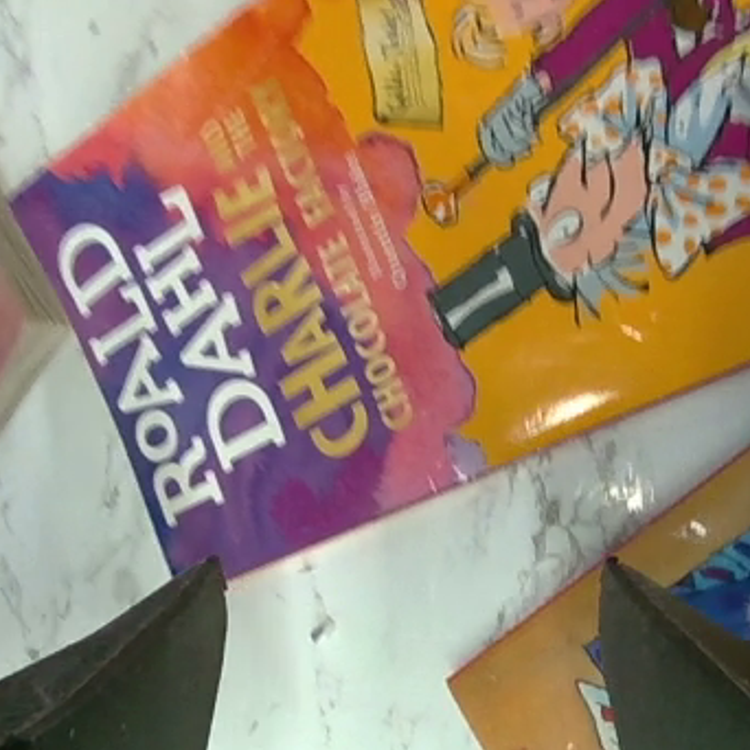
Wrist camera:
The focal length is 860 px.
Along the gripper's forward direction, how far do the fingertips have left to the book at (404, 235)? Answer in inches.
3.5
